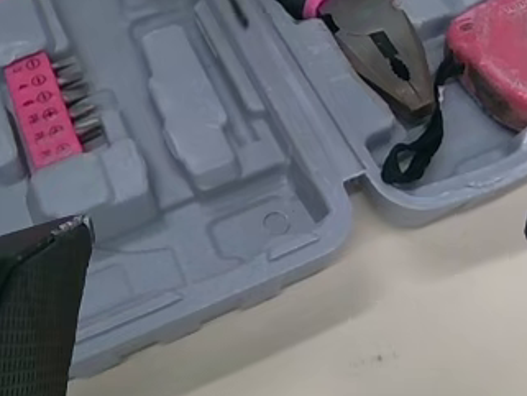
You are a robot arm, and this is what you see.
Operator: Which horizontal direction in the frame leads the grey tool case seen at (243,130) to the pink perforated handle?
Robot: left
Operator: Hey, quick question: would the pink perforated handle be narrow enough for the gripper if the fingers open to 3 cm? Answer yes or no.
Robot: yes
